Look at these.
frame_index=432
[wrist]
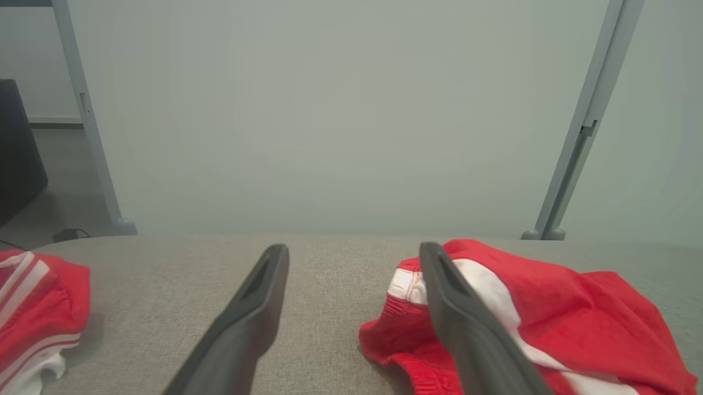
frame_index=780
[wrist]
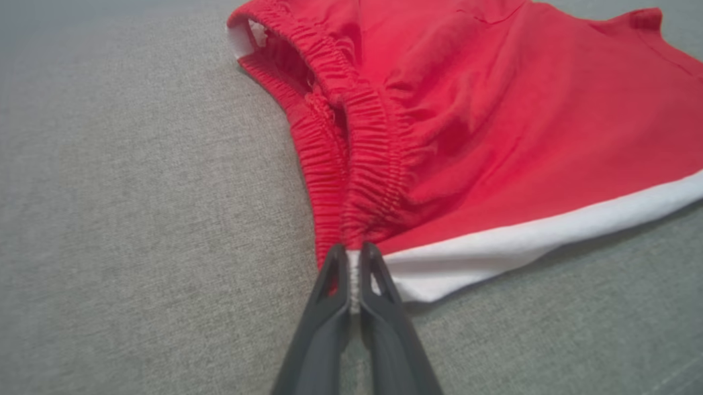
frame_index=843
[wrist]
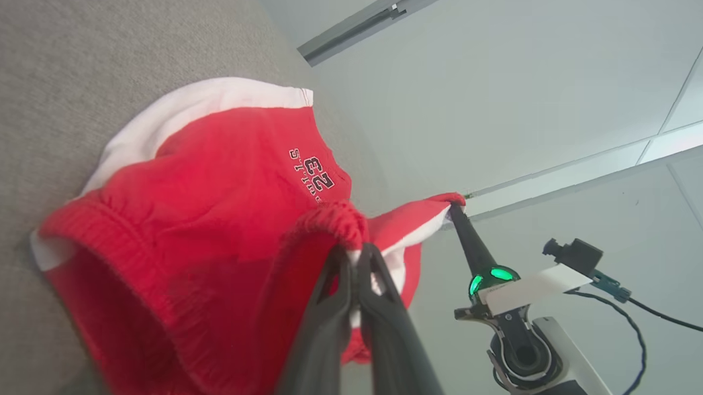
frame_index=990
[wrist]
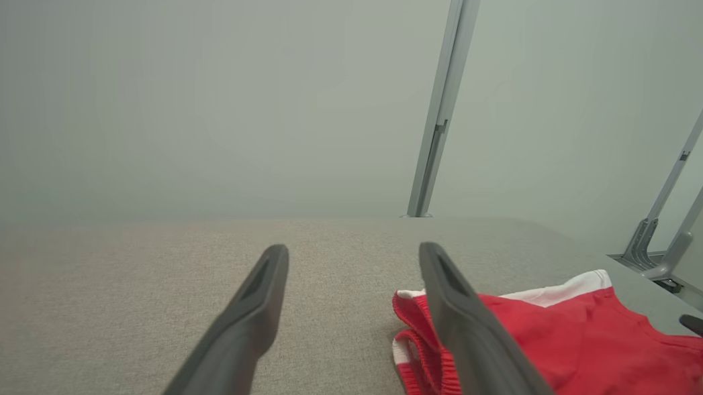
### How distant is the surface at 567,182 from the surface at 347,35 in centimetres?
Approx. 79.0 centimetres

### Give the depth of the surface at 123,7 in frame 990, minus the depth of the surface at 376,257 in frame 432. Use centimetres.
19.3 centimetres

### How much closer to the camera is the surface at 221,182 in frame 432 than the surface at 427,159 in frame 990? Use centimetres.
17.0 centimetres

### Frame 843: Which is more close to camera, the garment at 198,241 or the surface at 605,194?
The garment at 198,241

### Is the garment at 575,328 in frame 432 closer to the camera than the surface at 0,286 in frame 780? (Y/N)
N

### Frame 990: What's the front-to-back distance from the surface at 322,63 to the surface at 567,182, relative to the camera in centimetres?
Approx. 30.1 centimetres

